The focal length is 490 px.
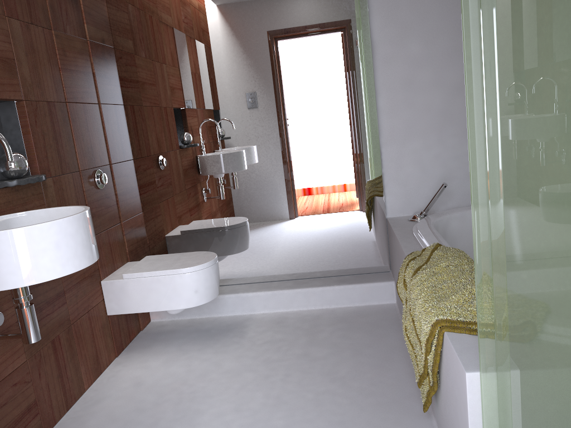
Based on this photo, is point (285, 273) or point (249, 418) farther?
point (285, 273)

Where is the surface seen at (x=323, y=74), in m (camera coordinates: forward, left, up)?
(2.72, -0.21, 0.77)

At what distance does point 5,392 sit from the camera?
1697mm

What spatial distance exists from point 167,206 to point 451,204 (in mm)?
1660

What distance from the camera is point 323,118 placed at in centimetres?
277

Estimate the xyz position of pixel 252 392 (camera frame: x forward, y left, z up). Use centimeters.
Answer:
(203, 13, -73)

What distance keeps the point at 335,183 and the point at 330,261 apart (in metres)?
0.47

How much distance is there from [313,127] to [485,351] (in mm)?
1884

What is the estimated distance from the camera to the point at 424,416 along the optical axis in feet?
5.69

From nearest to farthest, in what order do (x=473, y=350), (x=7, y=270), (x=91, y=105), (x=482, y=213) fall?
(x=482, y=213)
(x=473, y=350)
(x=7, y=270)
(x=91, y=105)

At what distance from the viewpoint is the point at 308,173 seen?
2.84 m

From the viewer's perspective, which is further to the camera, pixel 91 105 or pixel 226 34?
pixel 226 34

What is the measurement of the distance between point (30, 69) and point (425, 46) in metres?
1.93

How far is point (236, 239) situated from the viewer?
9.71ft

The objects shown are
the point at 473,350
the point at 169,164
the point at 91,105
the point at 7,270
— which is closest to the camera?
the point at 473,350

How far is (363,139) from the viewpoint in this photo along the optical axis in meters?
2.77

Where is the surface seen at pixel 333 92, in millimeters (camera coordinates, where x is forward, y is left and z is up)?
(2739, -264, 672)

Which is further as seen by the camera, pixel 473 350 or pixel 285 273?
pixel 285 273

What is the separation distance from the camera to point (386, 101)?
2739 mm

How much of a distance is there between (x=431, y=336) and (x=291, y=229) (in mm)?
1566

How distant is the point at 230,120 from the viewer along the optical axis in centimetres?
282

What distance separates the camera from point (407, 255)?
6.77 feet

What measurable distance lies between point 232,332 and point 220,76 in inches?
55.7
